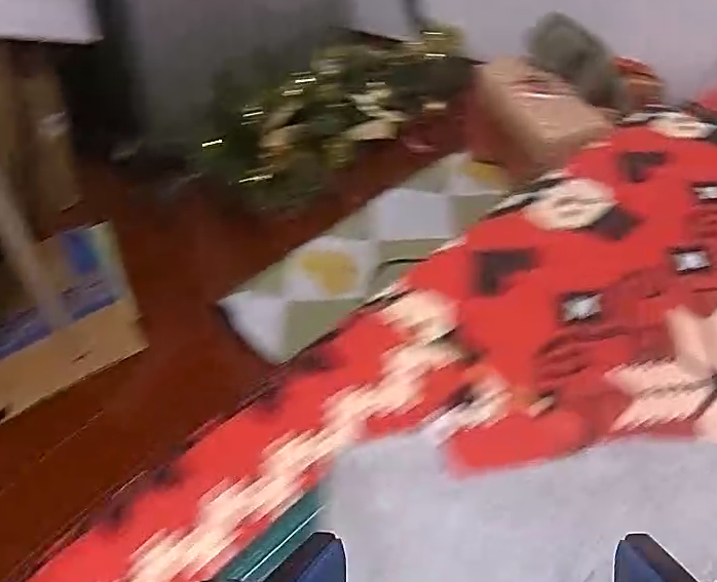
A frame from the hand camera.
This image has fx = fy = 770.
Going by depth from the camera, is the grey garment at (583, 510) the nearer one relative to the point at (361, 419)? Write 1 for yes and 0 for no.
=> 1
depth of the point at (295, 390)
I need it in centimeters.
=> 32.1
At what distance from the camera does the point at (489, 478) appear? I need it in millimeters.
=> 263
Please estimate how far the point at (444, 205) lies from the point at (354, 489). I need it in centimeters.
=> 103.9
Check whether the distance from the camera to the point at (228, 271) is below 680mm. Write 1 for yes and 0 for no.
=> 0
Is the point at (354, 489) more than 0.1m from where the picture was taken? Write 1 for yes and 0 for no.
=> 1
